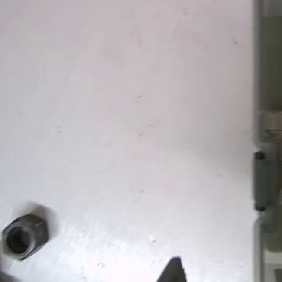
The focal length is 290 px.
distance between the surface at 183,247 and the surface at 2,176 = 12.2cm
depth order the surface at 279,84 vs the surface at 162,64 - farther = the surface at 162,64
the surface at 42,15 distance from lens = 21.4cm
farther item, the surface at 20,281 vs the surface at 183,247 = the surface at 20,281
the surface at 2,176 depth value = 22.4cm
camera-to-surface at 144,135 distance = 19.3cm
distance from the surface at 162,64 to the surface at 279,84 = 7.6cm
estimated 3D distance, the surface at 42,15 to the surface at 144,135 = 10.1cm
